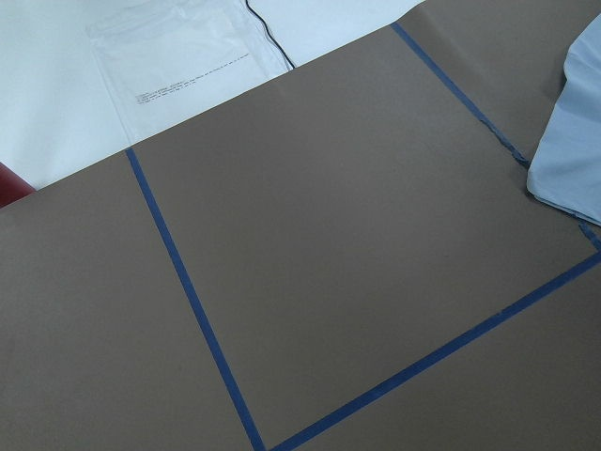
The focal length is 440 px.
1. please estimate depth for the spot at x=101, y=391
17.3 in.
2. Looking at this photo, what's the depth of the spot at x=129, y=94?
29.2 in.
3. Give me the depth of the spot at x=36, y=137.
28.5 in.
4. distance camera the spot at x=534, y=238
18.4 in.
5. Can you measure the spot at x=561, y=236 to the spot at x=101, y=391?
19.9 in.
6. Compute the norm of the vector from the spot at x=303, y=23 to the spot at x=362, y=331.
22.9 in.
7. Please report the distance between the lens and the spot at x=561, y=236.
18.4 in.
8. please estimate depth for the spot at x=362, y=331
17.4 in.
